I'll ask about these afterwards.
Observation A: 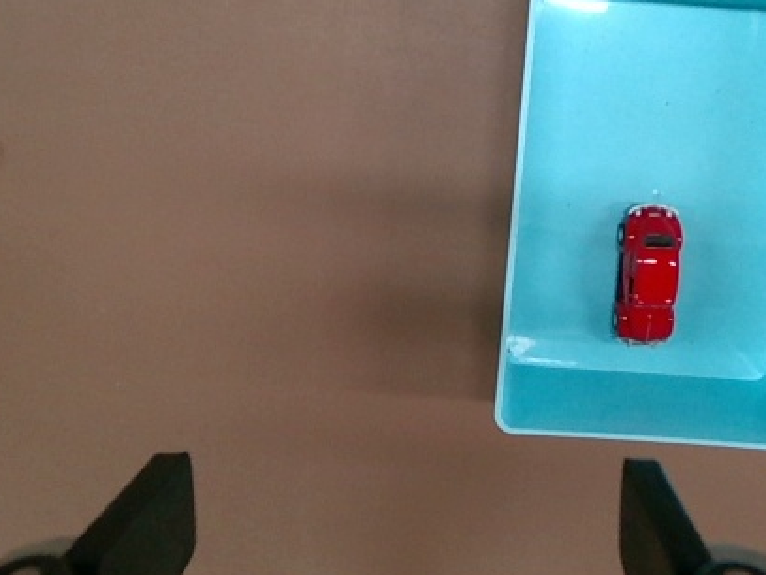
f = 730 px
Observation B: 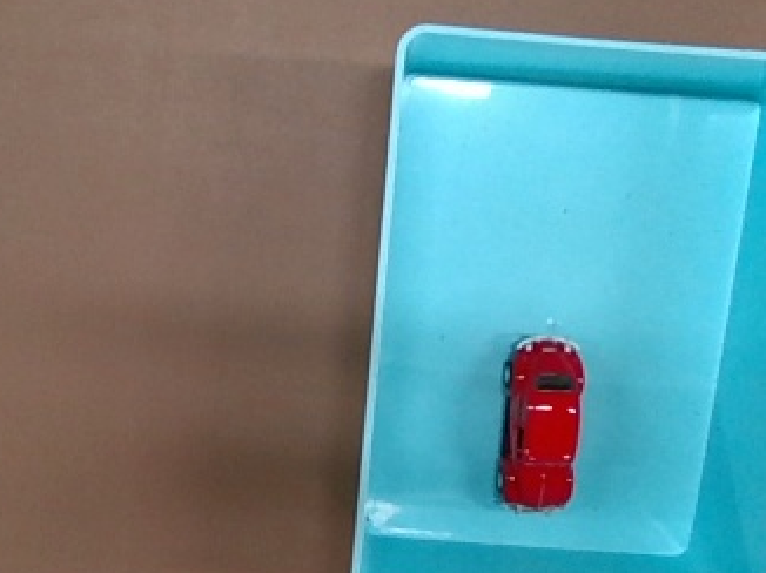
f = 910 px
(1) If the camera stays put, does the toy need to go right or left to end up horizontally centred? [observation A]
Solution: left
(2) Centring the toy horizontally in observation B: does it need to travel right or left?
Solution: left
